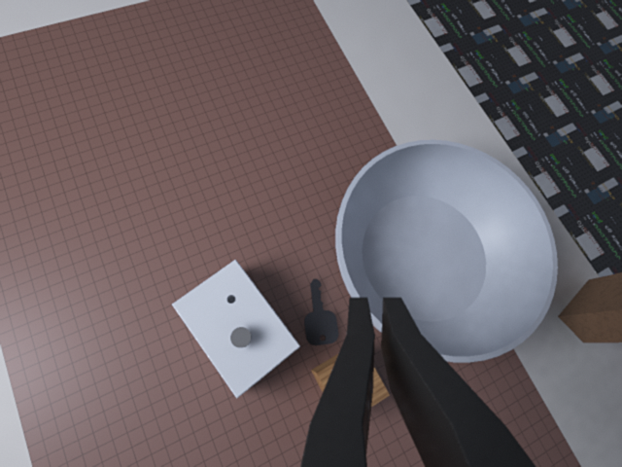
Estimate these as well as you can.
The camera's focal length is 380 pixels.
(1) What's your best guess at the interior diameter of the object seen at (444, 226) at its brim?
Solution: Around 14 cm.
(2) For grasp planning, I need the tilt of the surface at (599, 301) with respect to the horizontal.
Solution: Around 90°.
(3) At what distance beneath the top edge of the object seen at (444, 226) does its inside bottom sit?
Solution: Around 4 cm.
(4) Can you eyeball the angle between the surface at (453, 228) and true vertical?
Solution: Around 90°.
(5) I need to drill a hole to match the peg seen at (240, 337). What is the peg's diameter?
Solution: Around 1 cm.
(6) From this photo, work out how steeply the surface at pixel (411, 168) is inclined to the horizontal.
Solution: Around 57°.
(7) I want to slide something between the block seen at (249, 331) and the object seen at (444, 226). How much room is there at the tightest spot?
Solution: Around 4 cm.
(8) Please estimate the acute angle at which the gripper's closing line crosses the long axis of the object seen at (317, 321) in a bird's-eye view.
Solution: Around 83°.
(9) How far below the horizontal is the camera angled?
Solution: Around 72°.
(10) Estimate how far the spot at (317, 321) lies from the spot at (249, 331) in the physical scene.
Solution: Around 6 cm.
